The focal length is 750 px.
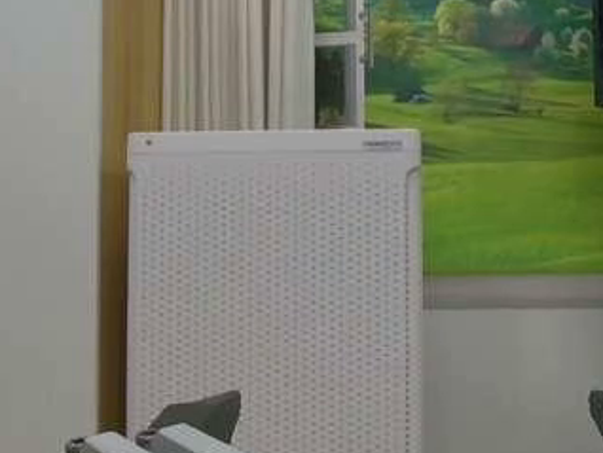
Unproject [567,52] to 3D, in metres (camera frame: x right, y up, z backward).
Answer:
(0.658, 0.432, -1.798)

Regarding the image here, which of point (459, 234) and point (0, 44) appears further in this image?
point (459, 234)

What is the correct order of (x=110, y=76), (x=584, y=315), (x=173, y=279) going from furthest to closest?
(x=584, y=315)
(x=110, y=76)
(x=173, y=279)

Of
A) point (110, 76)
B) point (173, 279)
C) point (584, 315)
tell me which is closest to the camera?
point (173, 279)

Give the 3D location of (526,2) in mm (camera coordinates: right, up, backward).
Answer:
(559, 558, -1820)

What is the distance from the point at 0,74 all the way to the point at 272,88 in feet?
1.908

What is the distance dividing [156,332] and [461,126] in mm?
910

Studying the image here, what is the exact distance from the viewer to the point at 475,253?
182.2cm

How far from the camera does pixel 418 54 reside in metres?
1.862

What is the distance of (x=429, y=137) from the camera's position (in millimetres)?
1849

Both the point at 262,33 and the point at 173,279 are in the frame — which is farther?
the point at 262,33

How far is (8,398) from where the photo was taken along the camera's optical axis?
1.480 metres

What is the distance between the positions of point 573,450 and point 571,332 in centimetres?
28.8

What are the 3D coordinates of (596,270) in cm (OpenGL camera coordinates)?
(72.1, -10.8, -176.9)

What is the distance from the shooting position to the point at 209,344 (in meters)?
1.384

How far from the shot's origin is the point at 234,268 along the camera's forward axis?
4.538 feet

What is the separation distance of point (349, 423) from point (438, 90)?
902 mm

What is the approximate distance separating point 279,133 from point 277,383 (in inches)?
17.92

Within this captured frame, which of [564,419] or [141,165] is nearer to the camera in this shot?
[141,165]

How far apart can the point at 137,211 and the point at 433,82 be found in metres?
0.836

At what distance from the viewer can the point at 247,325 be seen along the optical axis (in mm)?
1375

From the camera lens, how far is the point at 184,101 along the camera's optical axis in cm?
179.9

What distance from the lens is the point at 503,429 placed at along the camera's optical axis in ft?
5.892
